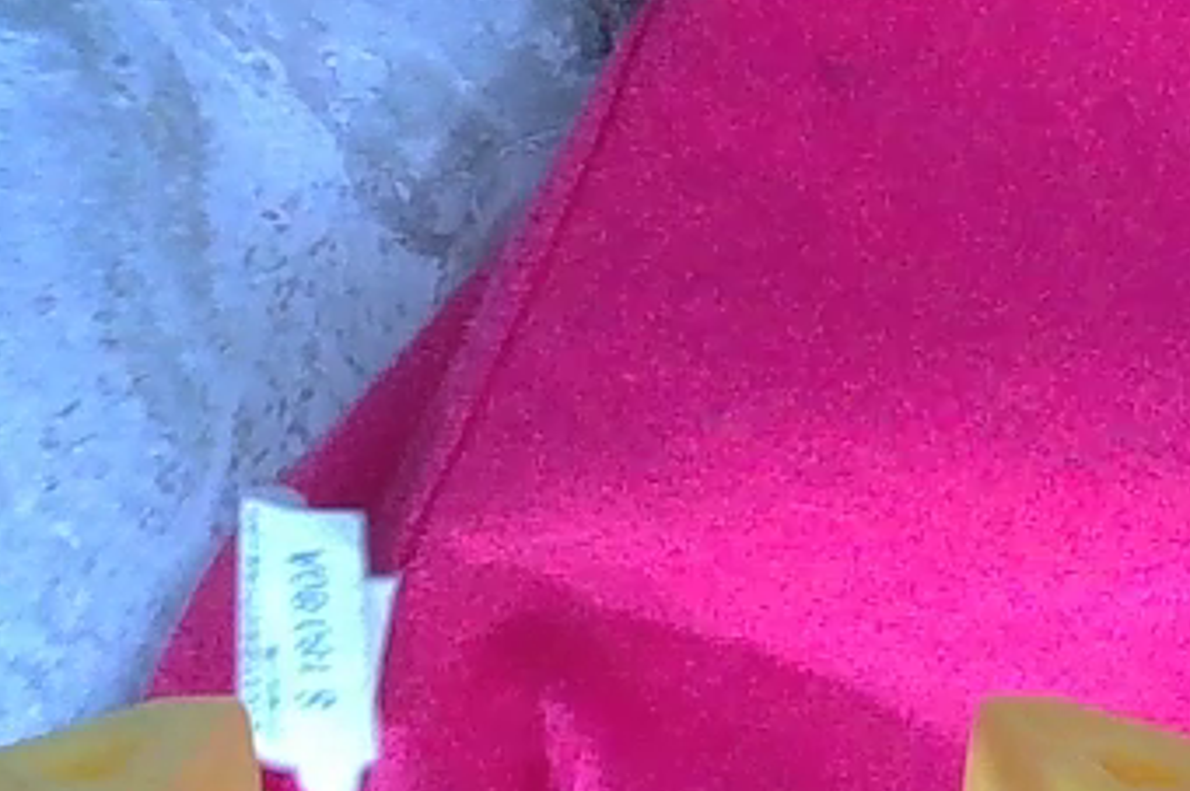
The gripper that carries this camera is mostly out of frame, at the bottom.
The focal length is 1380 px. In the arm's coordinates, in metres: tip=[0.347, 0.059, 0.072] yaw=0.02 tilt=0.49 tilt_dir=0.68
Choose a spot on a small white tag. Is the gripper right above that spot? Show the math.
Small white tag: pixel (313, 642)
Where the gripper would land: (427, 550)
Error right in the picture ≈ -0.012 m
Error up in the picture ≈ -0.006 m
Picture right, in the arm's axes = (cos(yaw), sin(yaw)) = (cos(0.02), sin(0.02)) = (1.000, 0.020)
Picture up, in the arm's axes = (-sin(yaw), cos(yaw)) = (-0.020, 1.000)
Move = error right × picture right + error up × picture up = -0.012 × (1.000, 0.020) + (-0.006) × (-0.020, 1.000) = (-0.012, -0.006) m
New position = tip + move = (0.347, 0.059) + (-0.012, -0.006) = (0.335, 0.053) m
Distance to move = √((-0.012)² + (-0.006)²) = 0.013 m
Lined up (within 0.02 m)? 0.013 < 0.02, so yes
